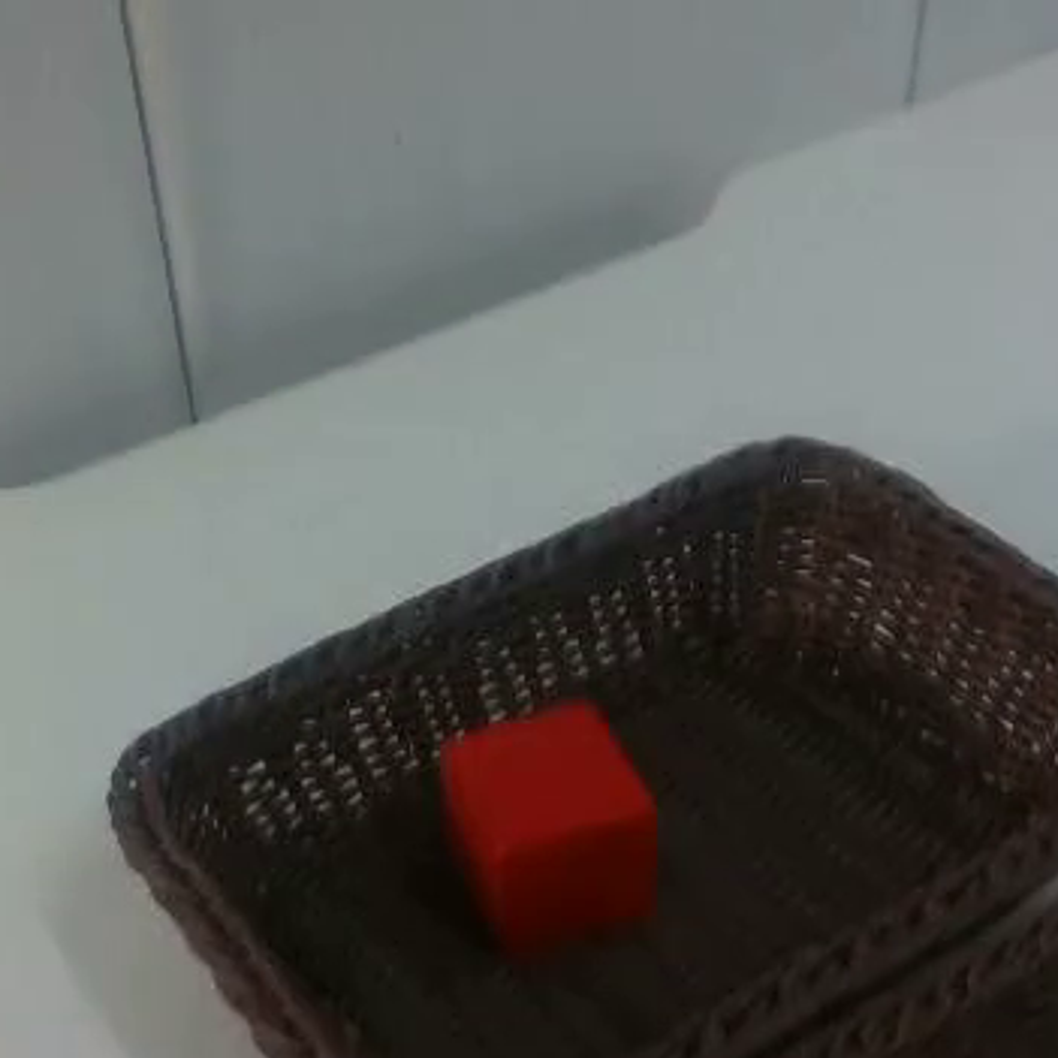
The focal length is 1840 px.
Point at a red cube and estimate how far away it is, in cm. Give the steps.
Position in the image: (550, 812)
Endpoints: (524, 719), (587, 936)
Size in pixels = √((587 - 524)² + (936 - 719)²) = 226 px
Physical size ≈ 6.8 cm
Depth = focal length × physical size / size in pixels = 1840 × 6.8 / 226 = 55.4 cm
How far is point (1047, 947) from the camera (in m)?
0.49
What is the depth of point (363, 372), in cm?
81.3
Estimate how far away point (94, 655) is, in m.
0.70
